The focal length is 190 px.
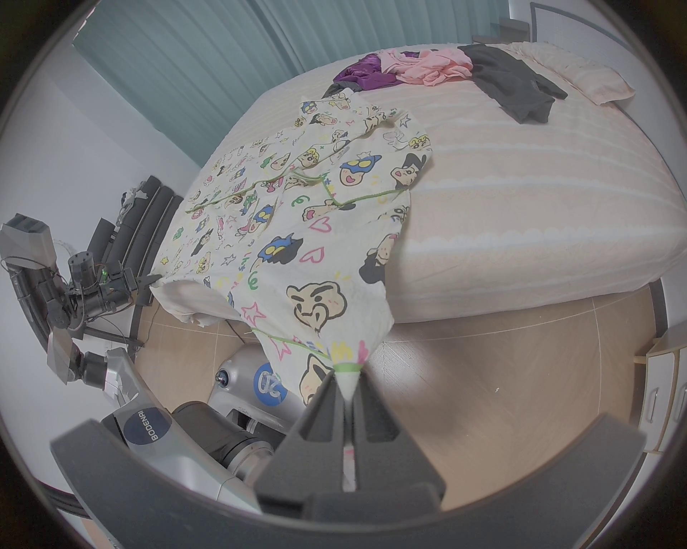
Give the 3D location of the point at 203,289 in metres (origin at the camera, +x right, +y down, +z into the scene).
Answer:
(-0.266, 0.027, 0.302)

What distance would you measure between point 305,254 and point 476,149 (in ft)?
0.890

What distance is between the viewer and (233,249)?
0.718 feet

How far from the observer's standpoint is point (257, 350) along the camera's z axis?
0.423m

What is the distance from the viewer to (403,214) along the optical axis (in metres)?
0.170

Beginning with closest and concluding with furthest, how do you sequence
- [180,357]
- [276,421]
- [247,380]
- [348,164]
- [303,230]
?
[303,230]
[348,164]
[276,421]
[247,380]
[180,357]

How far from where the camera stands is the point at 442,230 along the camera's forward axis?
177mm

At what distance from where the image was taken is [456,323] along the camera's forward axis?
49.9 cm

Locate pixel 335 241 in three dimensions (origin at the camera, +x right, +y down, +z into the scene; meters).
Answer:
(-0.006, -0.027, 0.149)

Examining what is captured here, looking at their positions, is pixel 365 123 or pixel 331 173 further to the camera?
pixel 365 123

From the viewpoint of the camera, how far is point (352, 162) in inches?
7.83

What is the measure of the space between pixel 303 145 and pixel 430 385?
2.202 feet

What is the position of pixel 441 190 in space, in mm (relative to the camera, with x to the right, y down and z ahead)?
(114, -98, 189)

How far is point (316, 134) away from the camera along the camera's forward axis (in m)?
0.307

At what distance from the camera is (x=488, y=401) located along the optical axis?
14.84 inches

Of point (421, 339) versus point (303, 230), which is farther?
point (421, 339)

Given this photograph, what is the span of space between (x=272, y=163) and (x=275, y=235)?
21.4 centimetres

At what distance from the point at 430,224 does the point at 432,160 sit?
0.351 feet

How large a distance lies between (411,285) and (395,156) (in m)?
0.149

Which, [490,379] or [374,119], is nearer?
[374,119]

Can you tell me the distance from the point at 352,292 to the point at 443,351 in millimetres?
521

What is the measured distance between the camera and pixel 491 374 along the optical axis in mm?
405

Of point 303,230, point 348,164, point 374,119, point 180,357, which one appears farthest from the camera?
point 180,357
